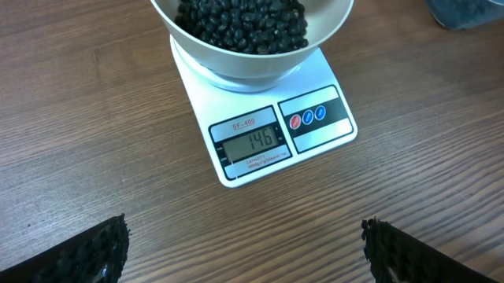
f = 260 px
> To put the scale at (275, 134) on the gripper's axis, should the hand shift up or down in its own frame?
Down
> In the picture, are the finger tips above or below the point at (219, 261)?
Above
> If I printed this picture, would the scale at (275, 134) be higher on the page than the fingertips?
Yes
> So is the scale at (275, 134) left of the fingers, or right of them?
Right
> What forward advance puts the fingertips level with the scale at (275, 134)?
0.157 metres
